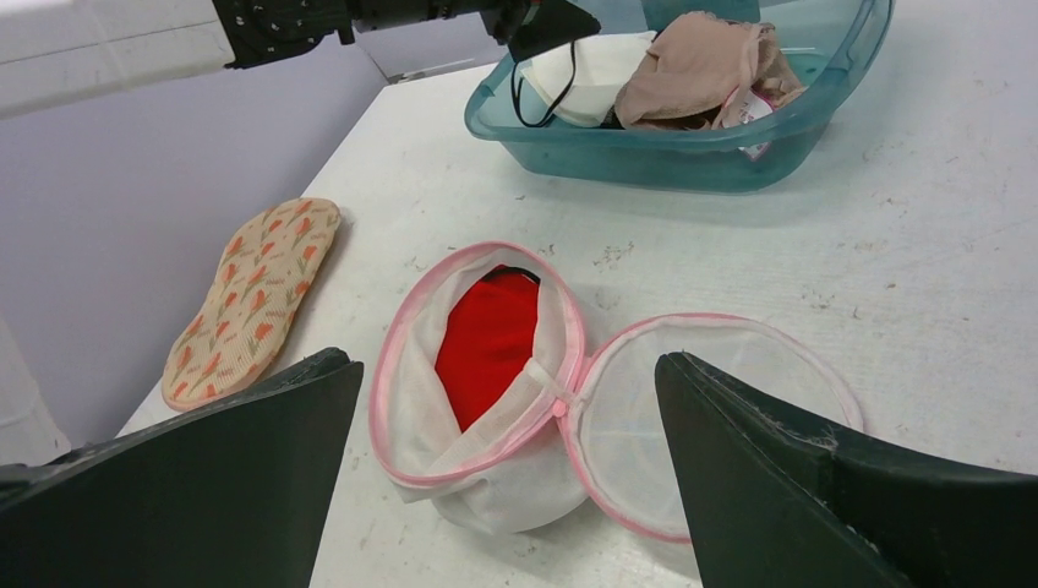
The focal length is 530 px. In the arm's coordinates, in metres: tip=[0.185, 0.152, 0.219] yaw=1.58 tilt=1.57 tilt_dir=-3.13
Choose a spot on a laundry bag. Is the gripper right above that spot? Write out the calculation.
Laundry bag: pixel (563, 444)
Where the gripper would land: (670, 527)
Gap right in the image ≈ -0.057 m
Gap up in the image ≈ 0.060 m
Image right, in the arm's axes = (cos(yaw), sin(yaw)) = (cos(1.58), sin(1.58)) = (-0.009, 1.000)
Image up, in the arm's axes = (-sin(yaw), cos(yaw)) = (-1.000, -0.009)
Move = gap right × image right + gap up × image up = -0.057 × (-0.009, 1.000) + 0.060 × (-1.000, -0.009) = (-0.059, -0.058) m
Target = tip + move = (0.185, 0.152) + (-0.059, -0.058) = (0.126, 0.094) m
Distance to move = √((-0.059)² + (-0.058)²) = 0.083 m
Lined up (within 0.02 m)? 0.083 ≥ 0.02, so no
